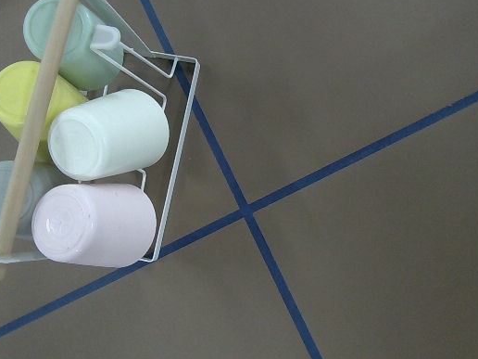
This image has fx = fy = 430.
The real-world width of the cup seen at x=98, y=225 is close to 0.06 m.
The longest visible dimension of the cup seen at x=98, y=225 is 0.10 m.
By my estimate, the cup seen at x=98, y=225 is 0.32 m from the camera.
